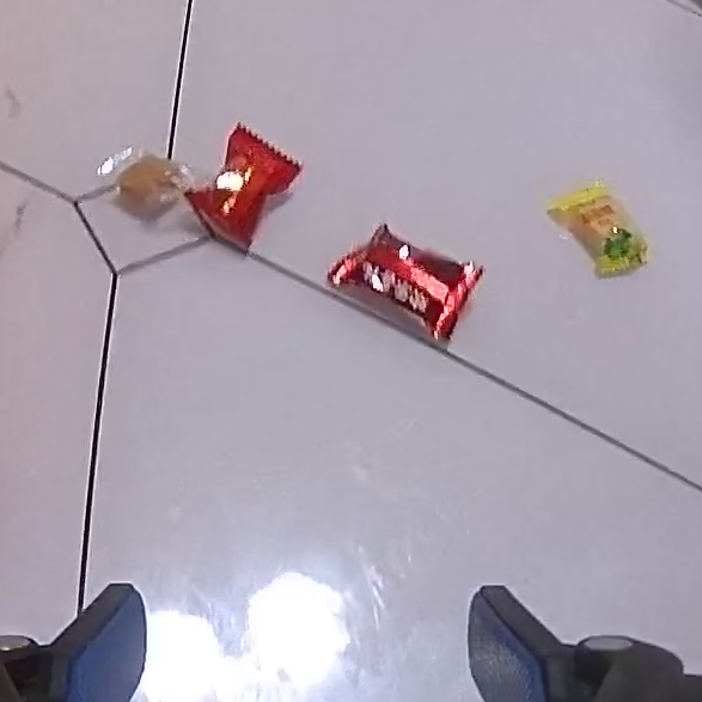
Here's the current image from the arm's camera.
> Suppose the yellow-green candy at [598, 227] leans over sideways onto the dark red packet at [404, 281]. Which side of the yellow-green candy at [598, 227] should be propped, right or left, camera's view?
left
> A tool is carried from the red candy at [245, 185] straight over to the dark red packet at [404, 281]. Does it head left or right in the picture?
right
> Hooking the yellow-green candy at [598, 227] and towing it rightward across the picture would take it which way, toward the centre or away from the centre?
away from the centre
